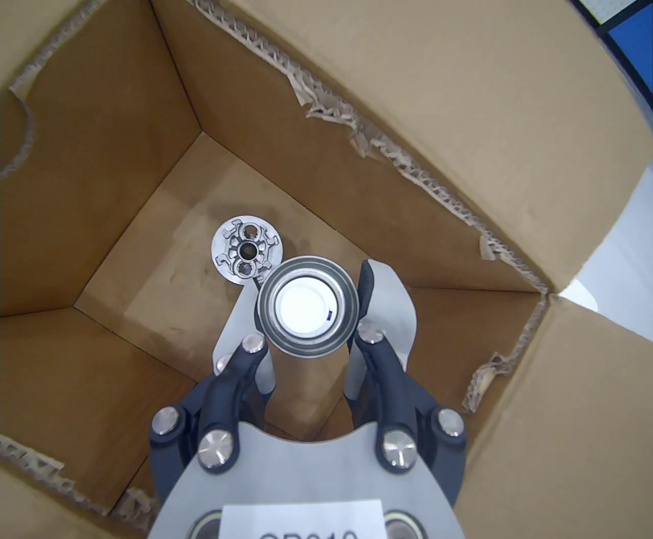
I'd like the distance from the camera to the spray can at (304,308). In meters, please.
0.097m
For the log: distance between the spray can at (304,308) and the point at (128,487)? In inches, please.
5.7in
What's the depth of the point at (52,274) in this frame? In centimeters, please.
17.8cm
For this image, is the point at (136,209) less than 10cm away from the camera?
no
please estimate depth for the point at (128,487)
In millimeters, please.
126mm
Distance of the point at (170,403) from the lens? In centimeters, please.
20.6cm
